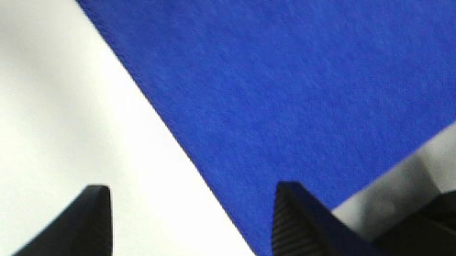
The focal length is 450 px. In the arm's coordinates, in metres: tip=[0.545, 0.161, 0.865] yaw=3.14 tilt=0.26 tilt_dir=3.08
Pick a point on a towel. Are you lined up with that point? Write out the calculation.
Towel: pixel (293, 35)
Going straight down, the gripper lands at: (124, 67)
Gap right in the image ≈ 0.096 m
Gap up in the image ≈ 0.013 m
Image right, in the arm's axes = (cos(yaw), sin(yaw)) = (cos(3.14), sin(3.14)) = (-1.000, 0.002)
Image up, in the arm's axes = (-sin(yaw), cos(yaw)) = (-0.002, -1.000)
Move = gap right × image right + gap up × image up = 0.096 × (-1.000, 0.002) + 0.013 × (-0.002, -1.000) = (-0.096, -0.013) m
Goal = tip + move = (0.545, 0.161) + (-0.096, -0.013) = (0.449, 0.148) m
Distance to move = √((-0.096)² + (-0.013)²) = 0.097 m
Lined up (within 0.02 m)? 0.097 ≥ 0.02, so no
